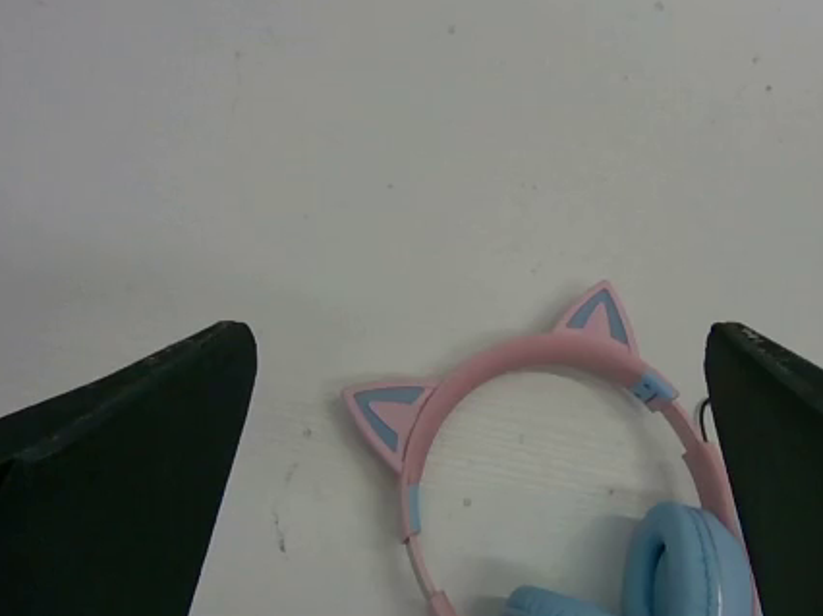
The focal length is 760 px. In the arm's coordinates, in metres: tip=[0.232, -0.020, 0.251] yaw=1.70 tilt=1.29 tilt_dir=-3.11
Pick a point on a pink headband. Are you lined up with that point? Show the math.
Pink headband: pixel (400, 412)
Where the gripper would land if lowered vertically: (333, 477)
Offset right in the picture: about 0.030 m
Offset up in the picture: about 0.032 m
Picture right, in the arm's axes = (cos(yaw), sin(yaw)) = (cos(1.70), sin(1.70)) = (-0.129, 0.992)
Picture up, in the arm's axes = (-sin(yaw), cos(yaw)) = (-0.992, -0.129)
Move = offset right * picture right + offset up * picture up = 0.030 * (-0.129, 0.992) + 0.032 * (-0.992, -0.129) = (-0.036, 0.026) m
Goal = tip + move = (0.232, -0.020) + (-0.036, 0.026) = (0.196, 0.006) m
Length of the move = sqrt((-0.036)^2 + 0.026^2) = 0.044 m
Lined up (within 0.02 m)? 0.044 >= 0.02, so no
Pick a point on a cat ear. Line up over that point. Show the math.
Cat ear: pixel (599, 315)
Where the gripper would land if lowered vertically: (333, 477)
Offset right in the picture: about 0.149 m
Offset up in the picture: about 0.097 m
Picture right, in the arm's axes = (cos(yaw), sin(yaw)) = (cos(1.70), sin(1.70)) = (-0.129, 0.992)
Picture up, in the arm's axes = (-sin(yaw), cos(yaw)) = (-0.992, -0.129)
Move = offset right * picture right + offset up * picture up = 0.149 * (-0.129, 0.992) + 0.097 * (-0.992, -0.129) = (-0.115, 0.135) m
Goal = tip + move = (0.232, -0.020) + (-0.115, 0.135) = (0.117, 0.115) m
Length of the move = sqrt((-0.115)^2 + 0.135^2) = 0.177 m
Lined up to begin with (within 0.02 m)? 0.177 >= 0.02, so no
